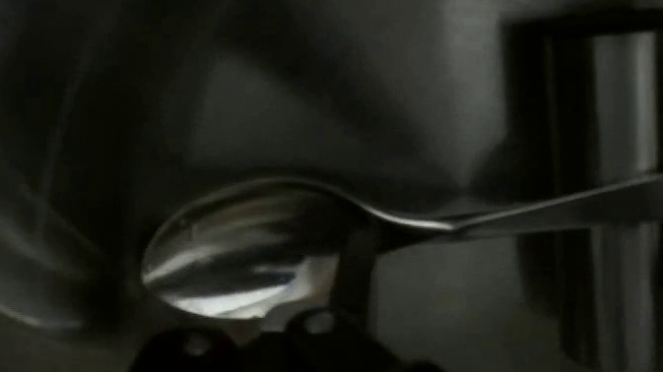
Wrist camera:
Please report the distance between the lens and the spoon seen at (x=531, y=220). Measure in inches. 6.4 in
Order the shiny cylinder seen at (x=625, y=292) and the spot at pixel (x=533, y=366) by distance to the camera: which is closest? the shiny cylinder seen at (x=625, y=292)
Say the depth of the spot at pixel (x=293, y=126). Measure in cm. 17.2 cm
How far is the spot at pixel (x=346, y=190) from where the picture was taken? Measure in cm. 17.5 cm
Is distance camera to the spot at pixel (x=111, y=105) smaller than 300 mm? yes
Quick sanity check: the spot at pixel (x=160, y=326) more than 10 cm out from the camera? yes
